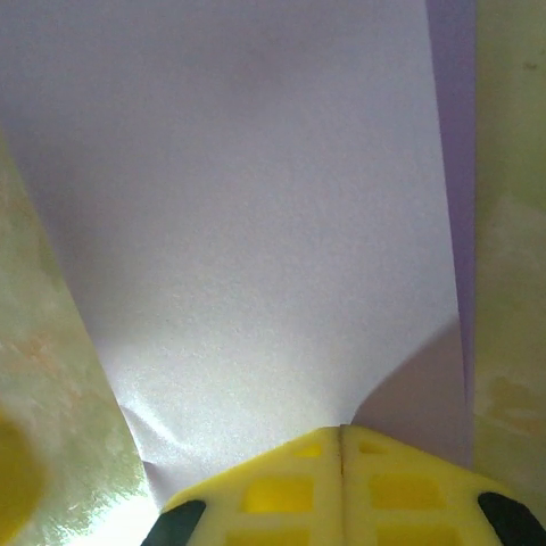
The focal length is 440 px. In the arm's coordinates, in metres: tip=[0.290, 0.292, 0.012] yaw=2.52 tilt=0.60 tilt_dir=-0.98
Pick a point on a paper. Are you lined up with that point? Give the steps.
Paper: at (230, 159)
Spot straight below the gripper: (346, 442)
Error right in the picture ≈ -0.024 m
Error up in the picture ≈ 0.060 m
Picture right, in the arm's axes = (cos(yaw), sin(yaw)) = (cos(2.52), sin(2.52)) = (-0.813, 0.582)
Picture up, in the arm's axes = (-sin(yaw), cos(yaw)) = (-0.582, -0.813)
Move = error right × picture right + error up × picture up = -0.024 × (-0.813, 0.582) + 0.060 × (-0.582, -0.813) = (-0.015, -0.063) m
New position = tip + move = (0.290, 0.292) + (-0.015, -0.063) = (0.275, 0.229) m
Length of the move = √((-0.015)² + (-0.063)²) = 0.065 m
Lined up (within 0.02 m)? 0.065 ≥ 0.02, so no
